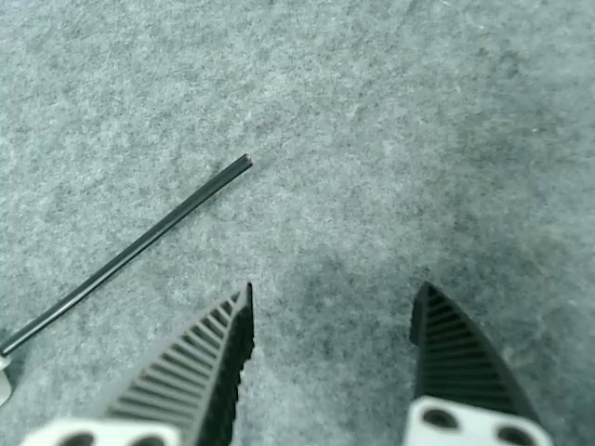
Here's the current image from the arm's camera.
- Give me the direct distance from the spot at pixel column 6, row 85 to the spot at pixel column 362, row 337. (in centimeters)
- about 23.7 centimeters
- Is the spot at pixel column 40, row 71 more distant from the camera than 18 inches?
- no
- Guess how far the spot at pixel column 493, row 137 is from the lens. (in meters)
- about 0.163 meters
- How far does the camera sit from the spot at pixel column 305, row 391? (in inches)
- about 5.9 inches
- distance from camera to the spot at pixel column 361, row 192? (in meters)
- about 0.168 meters
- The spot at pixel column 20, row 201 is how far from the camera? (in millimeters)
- about 206 millimeters
